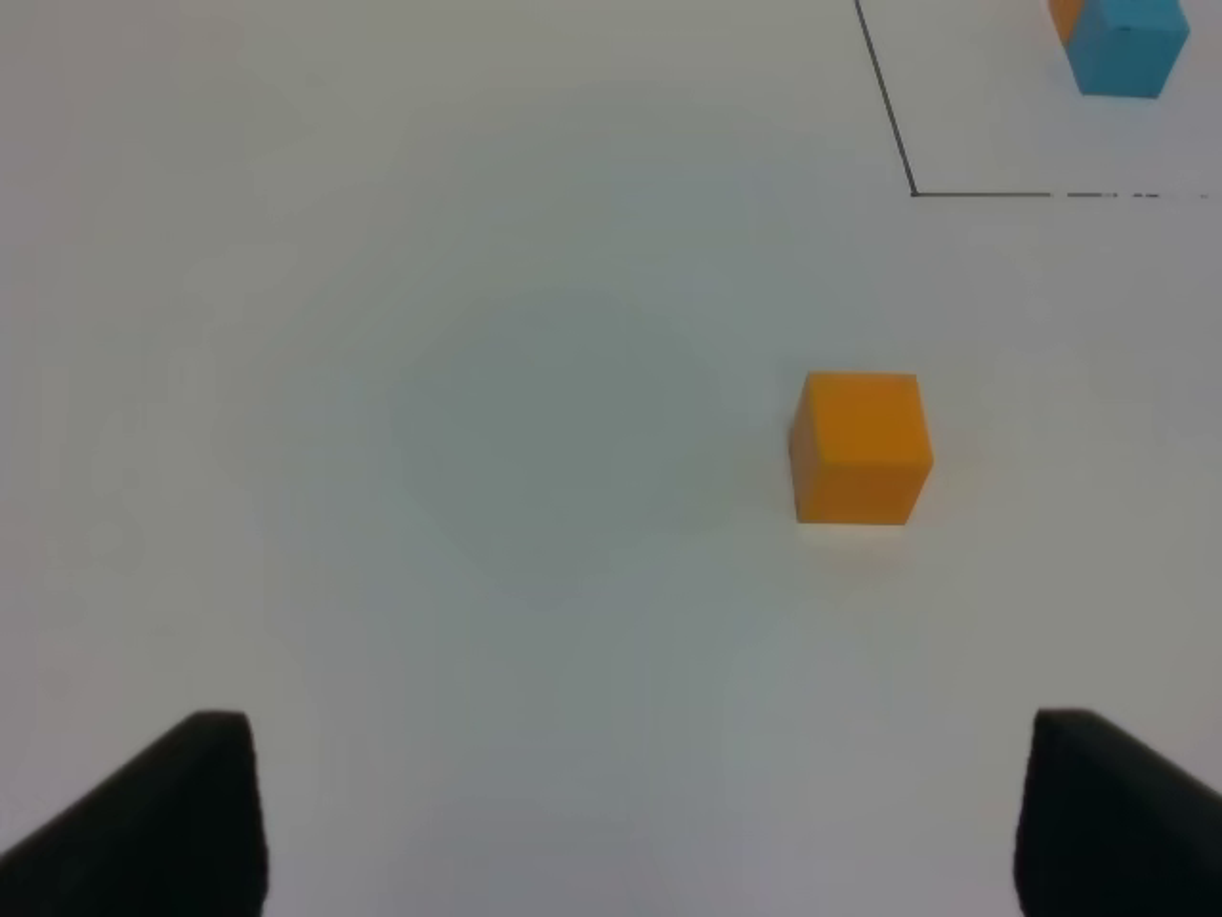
**Question:** Is pulling the orange block at pixel (860, 440) to the left in the photo a way to move it away from the cyan cube at pixel (1127, 42)? Format: JSON
**Answer:** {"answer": "yes"}

**Question:** In standard image pixel coordinates, would the check x(the cyan cube at pixel (1127, 42)) > x(the orange block at pixel (860, 440)) pass? Format: JSON
**Answer:** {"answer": "yes"}

**Question:** Pulled directly away from the camera, would the cyan cube at pixel (1127, 42) lead the way ahead of the orange block at pixel (860, 440)? Format: JSON
**Answer:** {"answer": "yes"}

